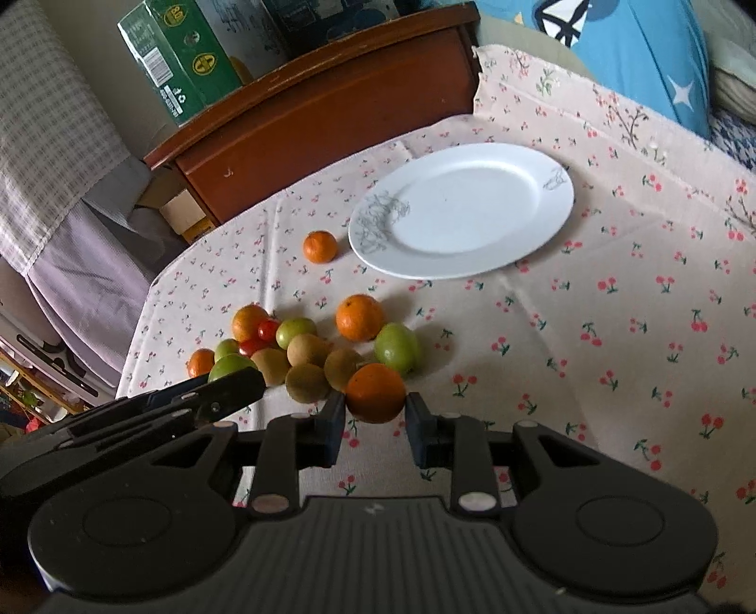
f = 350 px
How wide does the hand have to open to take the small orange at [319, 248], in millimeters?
Around 32 millimeters, I'd say.
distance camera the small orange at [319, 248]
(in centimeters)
30.6 centimeters, roughly.
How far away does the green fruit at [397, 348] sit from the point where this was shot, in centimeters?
Its depth is about 19.8 centimeters.
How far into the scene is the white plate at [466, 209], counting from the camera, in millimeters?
Roughly 286 millimeters.
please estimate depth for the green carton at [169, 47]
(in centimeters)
It's roughly 28.1 centimeters from the lens.
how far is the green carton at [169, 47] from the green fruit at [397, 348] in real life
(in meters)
It comes to 0.446 meters.
